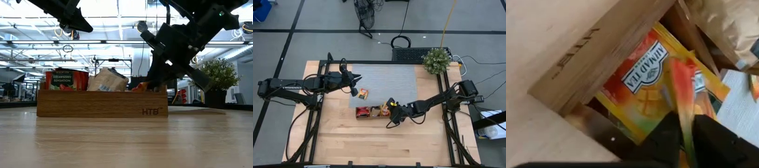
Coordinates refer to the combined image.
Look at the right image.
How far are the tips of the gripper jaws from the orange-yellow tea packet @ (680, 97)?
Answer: 2.0 cm.
